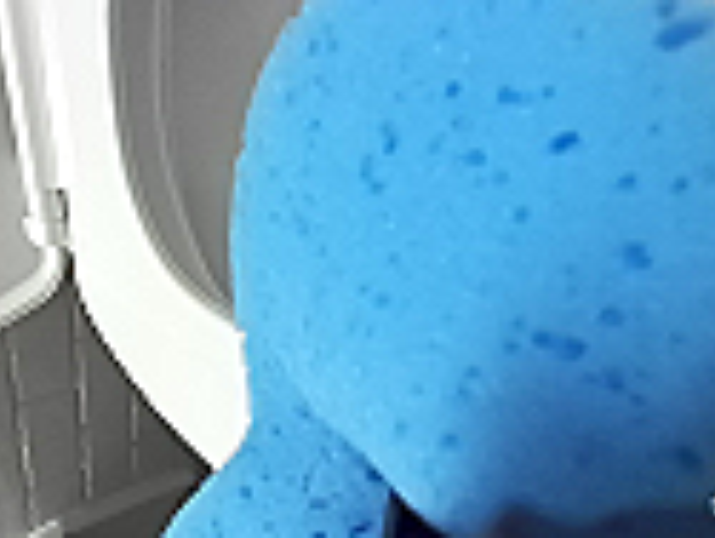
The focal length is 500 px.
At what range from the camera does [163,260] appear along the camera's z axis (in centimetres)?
27.6

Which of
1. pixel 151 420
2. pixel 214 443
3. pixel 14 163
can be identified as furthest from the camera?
pixel 151 420

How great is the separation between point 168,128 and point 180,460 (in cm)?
80.4

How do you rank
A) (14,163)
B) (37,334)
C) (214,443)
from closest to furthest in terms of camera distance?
(214,443), (14,163), (37,334)

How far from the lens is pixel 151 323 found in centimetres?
28.4

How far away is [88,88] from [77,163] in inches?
1.94

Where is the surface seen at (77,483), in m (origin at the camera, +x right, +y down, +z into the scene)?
(-0.447, 0.342, 0.789)

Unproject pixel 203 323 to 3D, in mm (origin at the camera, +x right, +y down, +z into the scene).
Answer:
(-78, 27, 252)

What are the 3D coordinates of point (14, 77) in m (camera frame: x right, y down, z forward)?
(-0.211, -0.118, 0.306)

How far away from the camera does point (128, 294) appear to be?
298mm

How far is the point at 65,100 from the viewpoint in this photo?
30.5 centimetres

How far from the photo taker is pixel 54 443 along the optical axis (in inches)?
28.89

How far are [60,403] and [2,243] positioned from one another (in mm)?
475

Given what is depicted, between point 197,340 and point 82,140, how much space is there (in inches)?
5.96

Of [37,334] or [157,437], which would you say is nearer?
[37,334]

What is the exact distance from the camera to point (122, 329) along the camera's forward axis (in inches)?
12.09

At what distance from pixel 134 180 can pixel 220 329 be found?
0.11 m

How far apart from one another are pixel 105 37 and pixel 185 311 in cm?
15.8

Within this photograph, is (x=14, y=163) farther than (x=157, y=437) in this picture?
No

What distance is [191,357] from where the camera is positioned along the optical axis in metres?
0.26

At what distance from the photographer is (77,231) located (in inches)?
12.96

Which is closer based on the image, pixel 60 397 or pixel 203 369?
pixel 203 369

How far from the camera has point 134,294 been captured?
294 millimetres
